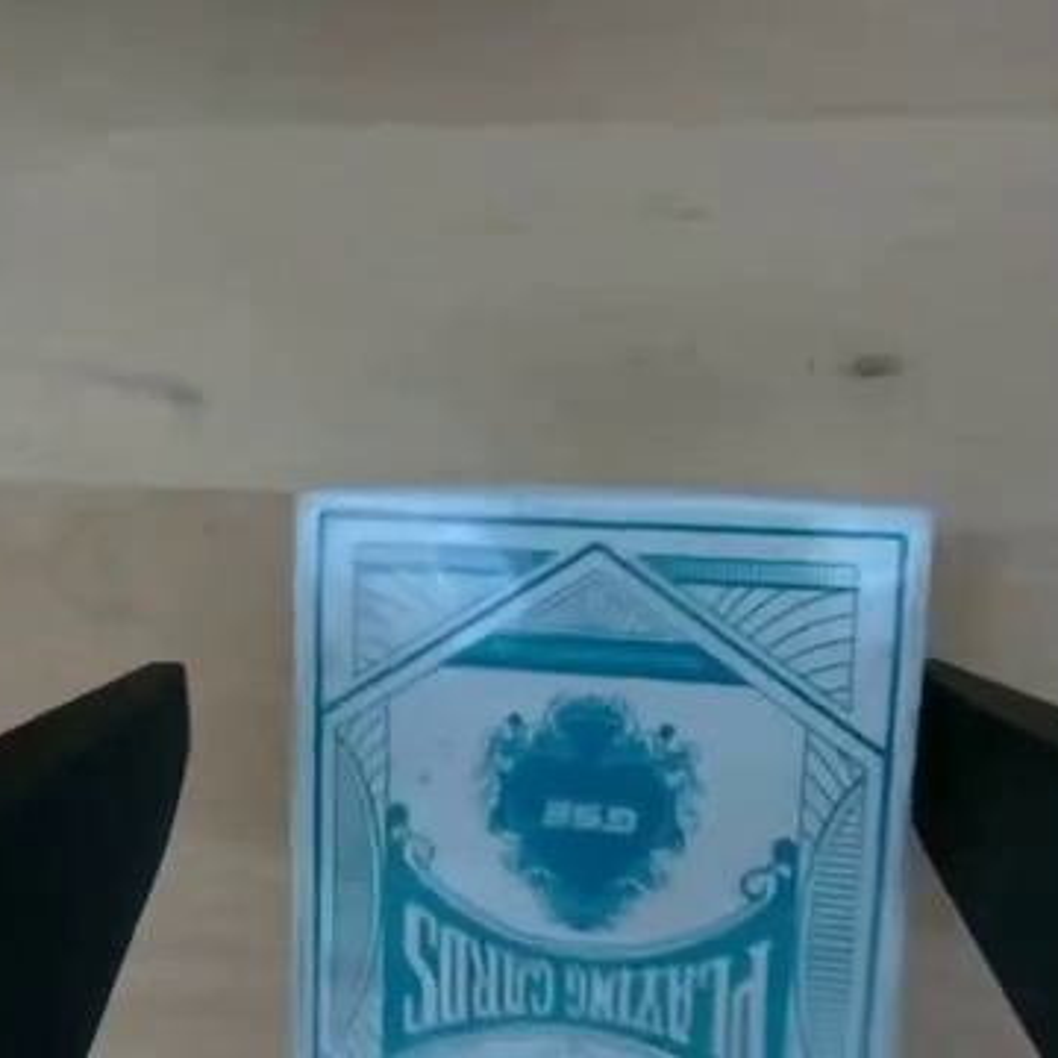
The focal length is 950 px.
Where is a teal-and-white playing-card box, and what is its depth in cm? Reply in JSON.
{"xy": [609, 780], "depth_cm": 9.4}
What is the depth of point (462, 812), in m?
0.096
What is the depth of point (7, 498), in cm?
13.5
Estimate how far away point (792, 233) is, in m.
0.111
